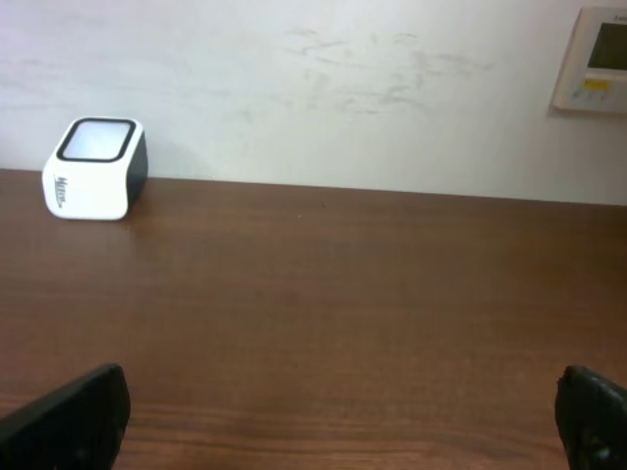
Operator: Please tell me the depth of the spot at pixel (34, 192) as seen from the camera. (Unit: cm) Tell me briefly.
Robot: Roughly 56.4 cm from the viewpoint.
Operator: From the camera, how far is the spot at pixel (464, 368)? (Unit: cm) Tell me briefly.
Robot: About 33.1 cm from the camera.
Operator: I need the actual distance from the spot at pixel (34, 192) to the spot at pixel (233, 405), not the on-screen one. (Unit: cm) Tell me briefly.
Robot: 44.3 cm
Operator: Is the spot at pixel (233, 405) less than 19 cm out from the lens?
Robot: no
Operator: Need to know how much deeper the spot at pixel (525, 107) is than the spot at pixel (136, 320). (Unit: cm) Tell me briefly.
Robot: About 20.7 cm.
Operator: Work out how far the spot at pixel (452, 115) is from the camera's viewpoint. (Unit: cm) Answer in a sentence.
Robot: It's 57.7 cm away.
